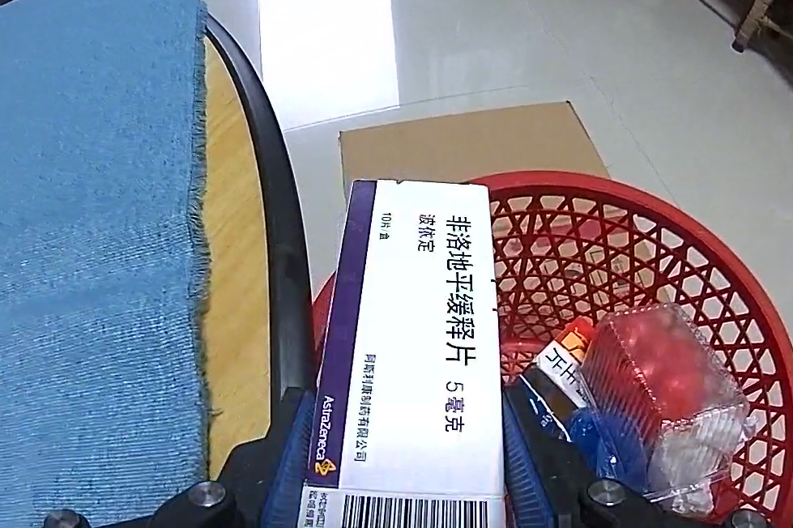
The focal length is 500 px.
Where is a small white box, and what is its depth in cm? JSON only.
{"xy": [402, 496], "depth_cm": 10.1}
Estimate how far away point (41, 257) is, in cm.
18.2
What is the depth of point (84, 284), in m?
0.173
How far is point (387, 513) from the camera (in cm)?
9.8
